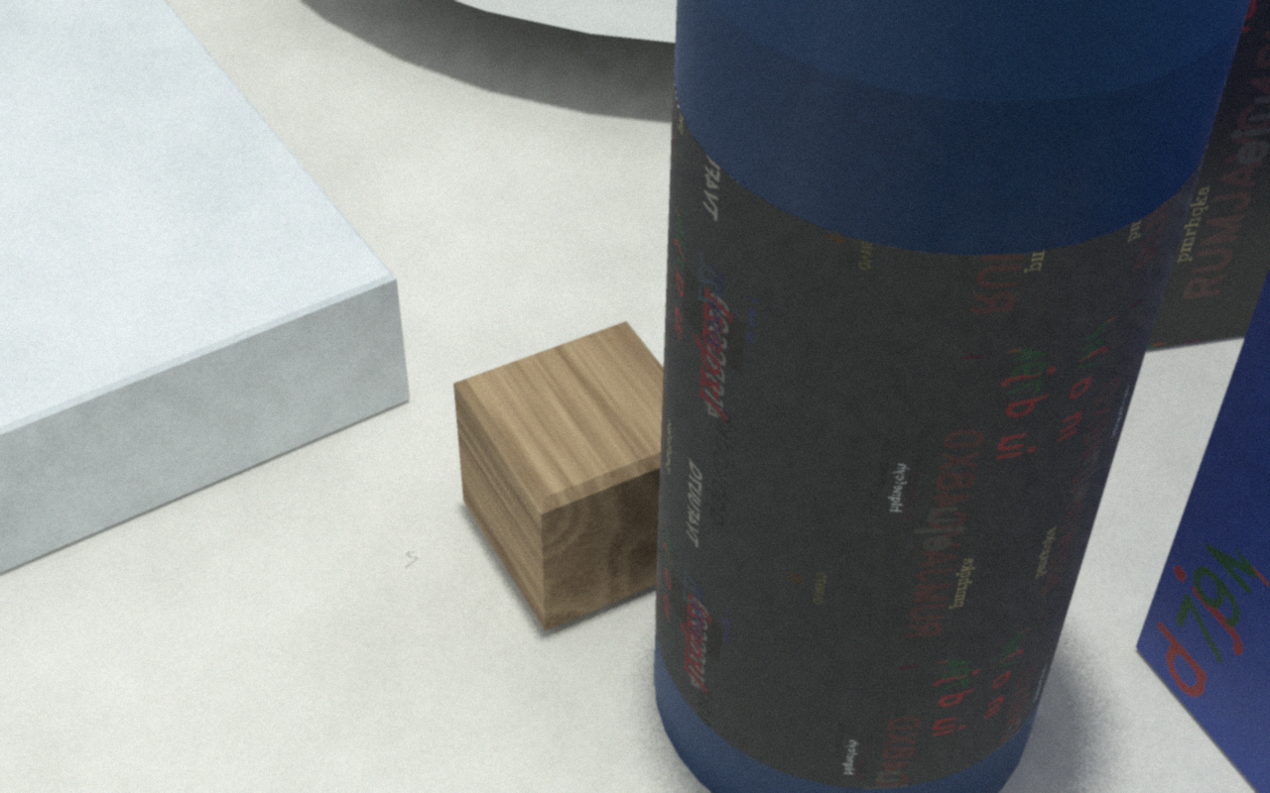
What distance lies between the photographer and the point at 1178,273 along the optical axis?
0.303 m

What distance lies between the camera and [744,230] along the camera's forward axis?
0.179 metres

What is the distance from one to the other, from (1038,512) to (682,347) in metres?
0.045

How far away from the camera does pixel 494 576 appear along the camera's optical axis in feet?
0.912

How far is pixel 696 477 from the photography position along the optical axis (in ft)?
0.694

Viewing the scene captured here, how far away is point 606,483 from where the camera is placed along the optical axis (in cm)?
25.3

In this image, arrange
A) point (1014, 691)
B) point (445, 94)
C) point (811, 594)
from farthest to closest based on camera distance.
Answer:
point (445, 94), point (1014, 691), point (811, 594)

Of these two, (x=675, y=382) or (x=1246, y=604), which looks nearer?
(x=675, y=382)

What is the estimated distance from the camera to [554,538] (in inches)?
10.03

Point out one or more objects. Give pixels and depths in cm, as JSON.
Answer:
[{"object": "block", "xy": [568, 469], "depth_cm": 25.4}]

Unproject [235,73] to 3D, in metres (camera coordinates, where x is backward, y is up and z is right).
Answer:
(-0.373, 0.068, -0.084)

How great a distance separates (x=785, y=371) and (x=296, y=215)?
0.437 ft

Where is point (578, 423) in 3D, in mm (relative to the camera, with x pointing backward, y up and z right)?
(-260, -4, -8)

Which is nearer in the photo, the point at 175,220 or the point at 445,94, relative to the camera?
the point at 175,220

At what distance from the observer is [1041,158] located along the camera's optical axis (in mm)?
161

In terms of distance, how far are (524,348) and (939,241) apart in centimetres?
15.5

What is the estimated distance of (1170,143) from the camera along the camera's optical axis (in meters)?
0.167

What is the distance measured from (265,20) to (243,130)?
0.085m
